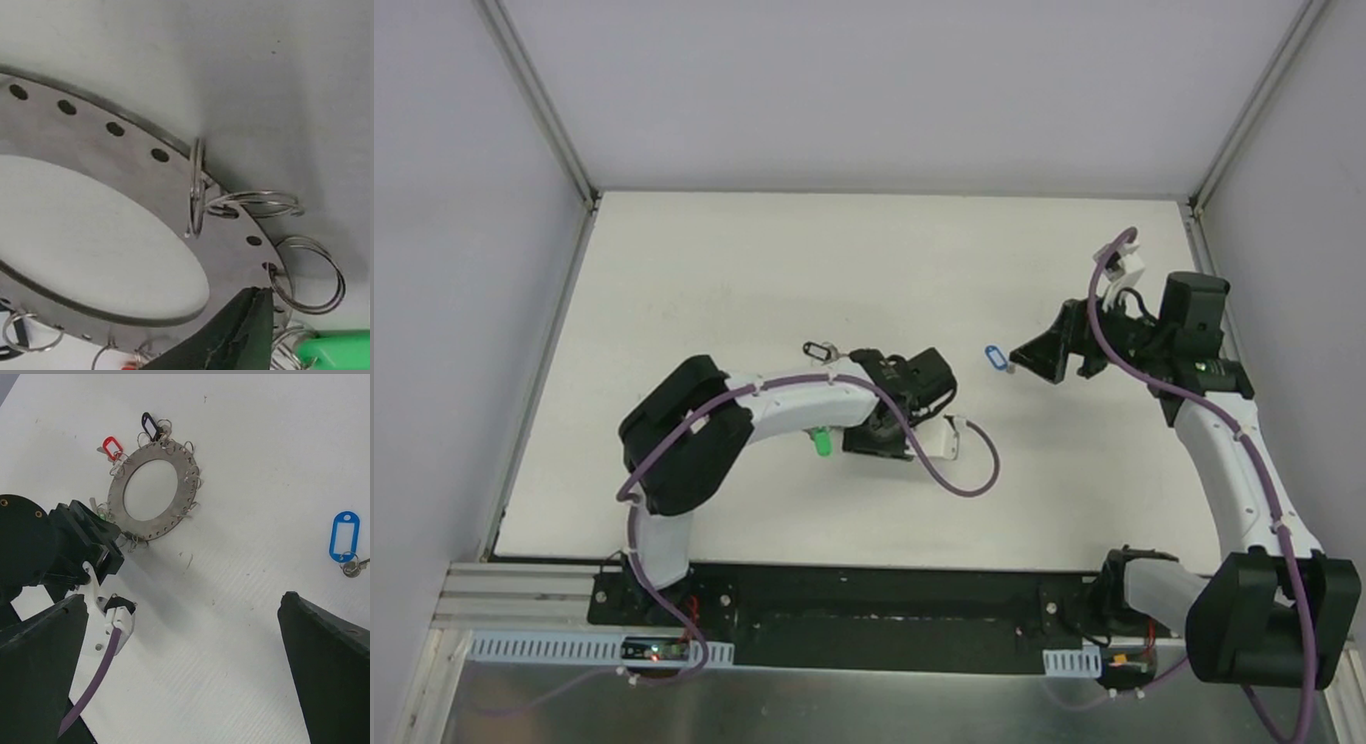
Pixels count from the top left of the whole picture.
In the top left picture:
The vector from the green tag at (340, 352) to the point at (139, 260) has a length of 7.3 centimetres.
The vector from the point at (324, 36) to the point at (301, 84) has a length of 1.2 centimetres.
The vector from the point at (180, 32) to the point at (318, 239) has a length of 6.3 centimetres.
